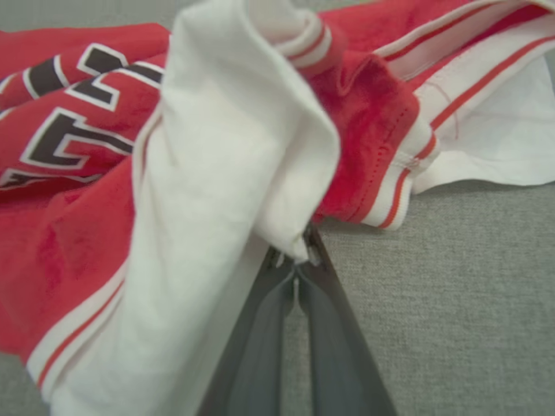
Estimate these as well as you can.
From this vantage point, how far off is the spot at [339, 231] (millimetres)?
=> approximately 125 millimetres
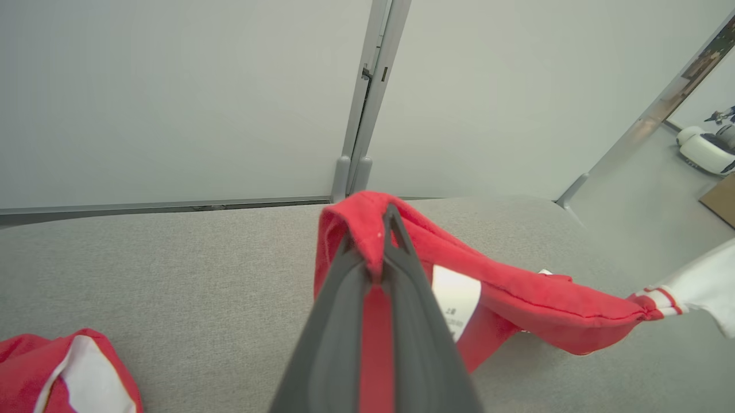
From this vantage point, how far off is the spot at [623, 285] (millimetres)?
=> approximately 516 millimetres
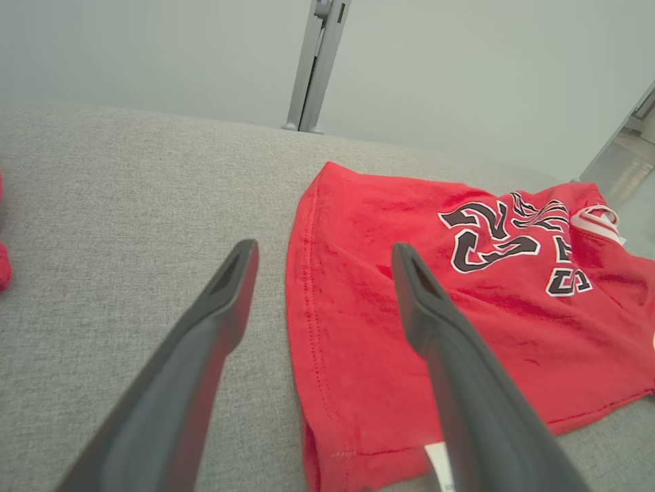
From this vantage point, how far off is the spot at [273, 173] (millimetres)?
=> approximately 315 millimetres
